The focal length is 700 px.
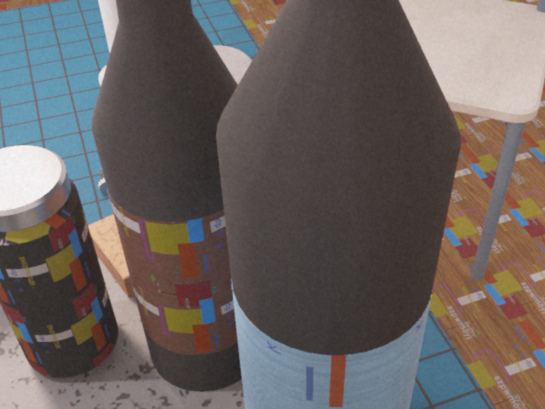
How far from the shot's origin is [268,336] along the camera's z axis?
0.280m

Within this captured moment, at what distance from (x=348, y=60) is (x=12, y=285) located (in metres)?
0.255

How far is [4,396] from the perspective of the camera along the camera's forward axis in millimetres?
443

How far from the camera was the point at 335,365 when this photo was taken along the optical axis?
278mm

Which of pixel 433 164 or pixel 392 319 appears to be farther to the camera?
pixel 392 319

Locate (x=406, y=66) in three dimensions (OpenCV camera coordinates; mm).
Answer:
(42, -43, 215)

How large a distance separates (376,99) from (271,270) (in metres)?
0.075

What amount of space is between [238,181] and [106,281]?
302 mm

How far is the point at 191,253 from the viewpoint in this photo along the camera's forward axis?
0.353 metres

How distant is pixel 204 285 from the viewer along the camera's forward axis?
37.2 cm

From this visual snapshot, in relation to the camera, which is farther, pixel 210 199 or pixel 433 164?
pixel 210 199

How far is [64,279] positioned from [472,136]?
65.77 inches

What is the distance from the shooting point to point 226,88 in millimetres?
321

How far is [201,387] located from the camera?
0.437m

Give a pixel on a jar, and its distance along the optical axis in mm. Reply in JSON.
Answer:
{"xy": [39, 258], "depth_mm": 373}

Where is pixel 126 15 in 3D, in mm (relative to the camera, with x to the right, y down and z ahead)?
(-60, -78, 291)

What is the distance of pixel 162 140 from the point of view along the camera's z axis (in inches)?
12.17
